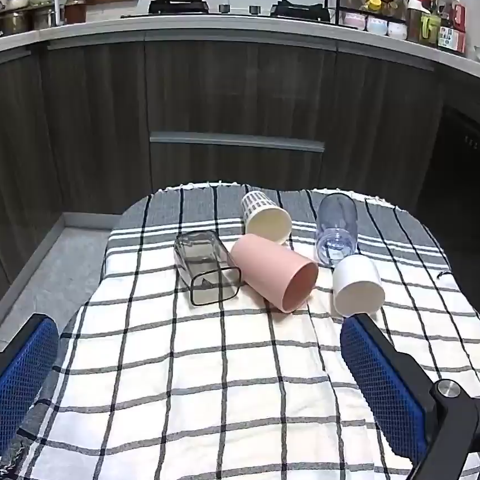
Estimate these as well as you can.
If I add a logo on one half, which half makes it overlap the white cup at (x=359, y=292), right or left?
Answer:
Right.
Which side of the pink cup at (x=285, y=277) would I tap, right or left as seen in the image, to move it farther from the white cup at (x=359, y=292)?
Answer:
Right.
